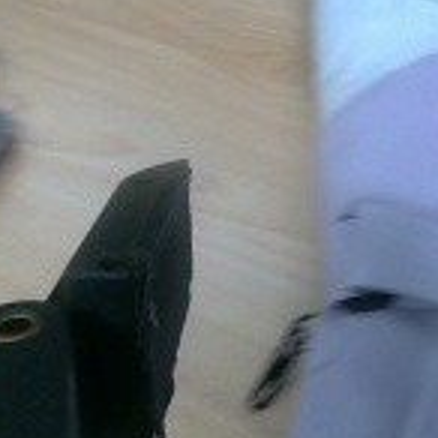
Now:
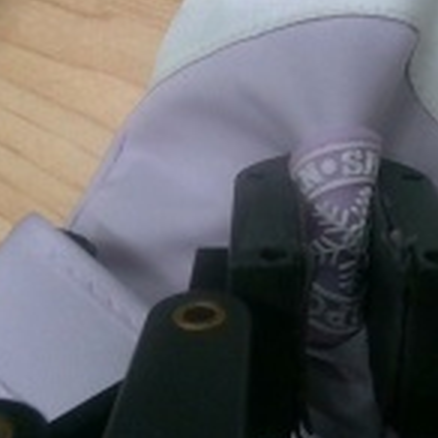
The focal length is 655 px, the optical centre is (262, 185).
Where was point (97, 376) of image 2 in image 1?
out of view
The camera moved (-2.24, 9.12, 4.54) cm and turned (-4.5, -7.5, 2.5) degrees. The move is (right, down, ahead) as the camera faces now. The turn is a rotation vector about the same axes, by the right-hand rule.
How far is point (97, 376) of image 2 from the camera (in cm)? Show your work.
In image 1: out of view, so can't triangulate
Depth by eye ≈ 9.1 cm
